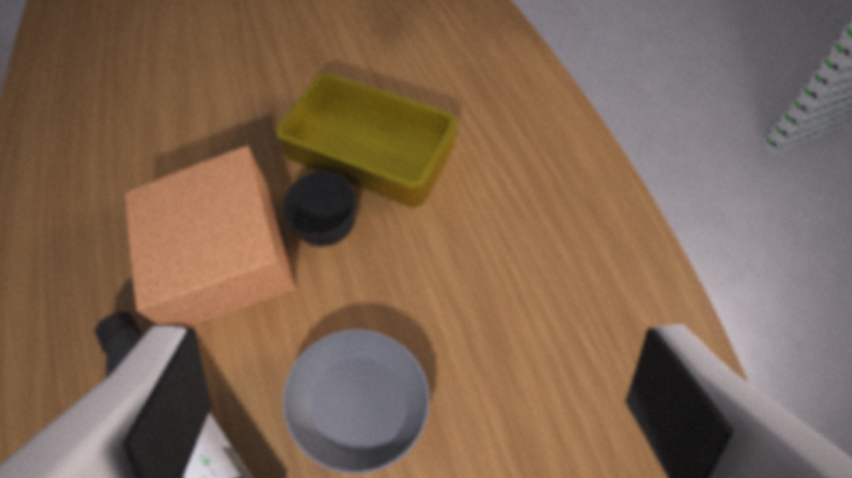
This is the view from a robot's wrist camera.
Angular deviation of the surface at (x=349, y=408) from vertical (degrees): 90°
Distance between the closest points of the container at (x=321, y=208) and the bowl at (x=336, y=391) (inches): 2.6 inches
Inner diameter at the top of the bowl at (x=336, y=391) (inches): 3.2 inches
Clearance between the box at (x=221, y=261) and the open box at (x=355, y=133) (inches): 1.0 inches
